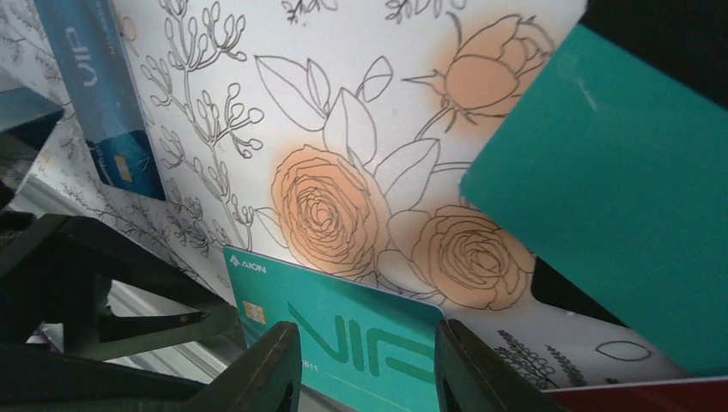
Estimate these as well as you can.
Q1. With a left-right mirroring error, which side of the gripper would the blue VIP credit card at (79, 21) show up on in the camera image, right or left?
A1. right

Q2. Scanning the image left to right, which of the teal card at (367, 328) or the blue VIP credit card at (79, 21) would the arm reach last?
A2. the teal card

